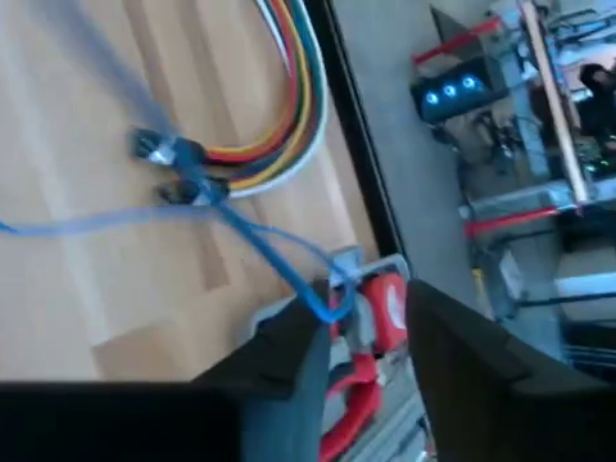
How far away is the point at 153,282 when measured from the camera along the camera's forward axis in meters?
0.235

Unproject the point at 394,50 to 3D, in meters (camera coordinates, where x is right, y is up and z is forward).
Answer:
(0.587, 1.216, 2.741)

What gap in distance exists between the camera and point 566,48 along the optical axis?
283.5cm

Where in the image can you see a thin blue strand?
[270, 257]

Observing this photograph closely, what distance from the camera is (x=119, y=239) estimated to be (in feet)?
0.741

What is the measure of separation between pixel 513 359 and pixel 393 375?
0.315 metres

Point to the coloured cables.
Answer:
(299, 90)

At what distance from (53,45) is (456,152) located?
330.1 cm

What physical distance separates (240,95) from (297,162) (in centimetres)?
6.6

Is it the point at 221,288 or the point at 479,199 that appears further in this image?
the point at 479,199

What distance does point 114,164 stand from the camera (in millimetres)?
232

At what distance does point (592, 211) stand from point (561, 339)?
1.858 m

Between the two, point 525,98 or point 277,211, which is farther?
point 525,98

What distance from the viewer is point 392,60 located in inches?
104.91

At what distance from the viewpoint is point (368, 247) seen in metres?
0.406

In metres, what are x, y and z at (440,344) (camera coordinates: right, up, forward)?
(0.026, -0.022, 0.079)

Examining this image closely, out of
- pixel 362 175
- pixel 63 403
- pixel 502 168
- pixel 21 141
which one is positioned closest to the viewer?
pixel 63 403

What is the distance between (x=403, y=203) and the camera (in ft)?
7.767

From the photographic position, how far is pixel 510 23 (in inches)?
107.36
